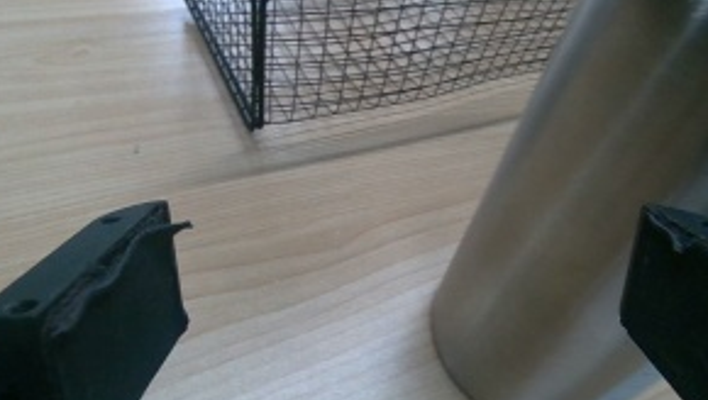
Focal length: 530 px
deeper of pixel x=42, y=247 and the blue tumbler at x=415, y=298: blue tumbler not found
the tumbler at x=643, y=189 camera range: 4.5 inches
